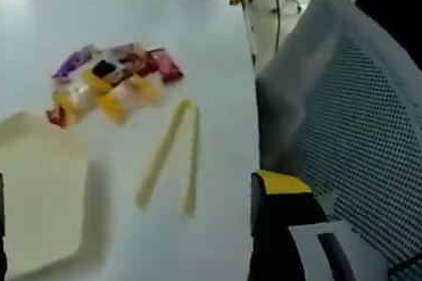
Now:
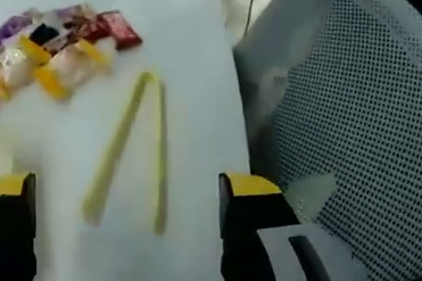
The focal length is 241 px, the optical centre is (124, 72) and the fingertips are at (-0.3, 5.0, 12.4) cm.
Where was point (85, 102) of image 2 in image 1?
[139, 124]
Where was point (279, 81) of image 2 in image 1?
[293, 106]
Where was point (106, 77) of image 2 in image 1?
[155, 105]
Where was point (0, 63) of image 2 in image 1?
[68, 91]
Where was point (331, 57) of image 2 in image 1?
[334, 87]
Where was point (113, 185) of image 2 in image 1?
[157, 183]
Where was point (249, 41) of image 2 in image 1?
[270, 72]
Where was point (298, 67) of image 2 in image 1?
[308, 96]
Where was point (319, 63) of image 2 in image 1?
[325, 92]
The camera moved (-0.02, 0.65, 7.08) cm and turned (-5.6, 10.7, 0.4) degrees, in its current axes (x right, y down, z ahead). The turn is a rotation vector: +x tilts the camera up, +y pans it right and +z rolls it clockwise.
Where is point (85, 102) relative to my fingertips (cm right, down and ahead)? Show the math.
Match in image 1: (139, 124)
Lens distortion: small
Without the rotation = (139, 124) rotated by (5.6, -10.7, -0.4) degrees = (94, 100)
Disparity in x = 94 - 85 = 9 px, too small to triangulate
Estimated depth ≈ 22.3 cm
Right of the camera = (x - centre x) * depth / focal length = (85 - 124) * 22.3 / 241 = -3.6 cm
Down from the camera = (y - centre y) * depth / focal length = (102 - 72) * 22.3 / 241 = 2.8 cm
From the fingertips = (right, down, depth) - fingertips = (-3.6, 2.8, 22.3) - (-0.3, 5.0, 12.4) = (-3.3, -2.2, 9.9) cm
Is that point where the fingertips would close? no
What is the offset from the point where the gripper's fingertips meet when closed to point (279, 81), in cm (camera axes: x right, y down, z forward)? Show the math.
Match in image 1: (293, 106)
Lens distortion: too large to triangulate
Estimated depth ≈ 20.1 cm
Right of the camera ≈ 15.1 cm
Down from the camera ≈ 0.8 cm
From the fingertips = (right, down, depth) - fingertips = (15.1, 0.8, 20.1) - (-0.3, 5.0, 12.4) = (15.4, -4.2, 7.7) cm
Is that point where the fingertips would close? no
